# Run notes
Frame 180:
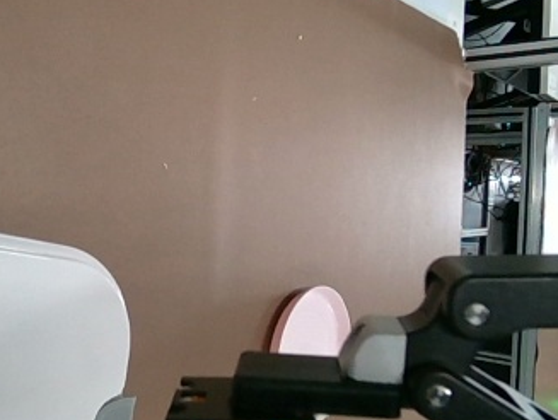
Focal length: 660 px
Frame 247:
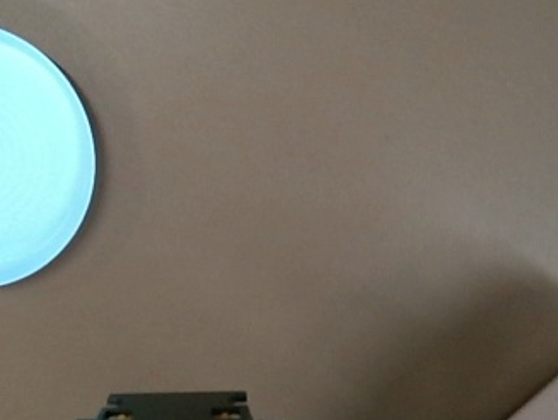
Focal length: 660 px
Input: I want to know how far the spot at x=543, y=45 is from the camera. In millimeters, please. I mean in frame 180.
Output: 1311 millimeters
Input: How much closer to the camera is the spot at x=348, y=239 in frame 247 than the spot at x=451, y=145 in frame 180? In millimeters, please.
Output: 763 millimeters
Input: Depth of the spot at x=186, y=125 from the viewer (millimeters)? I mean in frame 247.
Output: 468 millimeters
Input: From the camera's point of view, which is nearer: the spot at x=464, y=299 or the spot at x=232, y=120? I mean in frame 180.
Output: the spot at x=464, y=299
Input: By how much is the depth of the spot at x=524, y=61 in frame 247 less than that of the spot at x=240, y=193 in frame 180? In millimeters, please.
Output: 257 millimeters
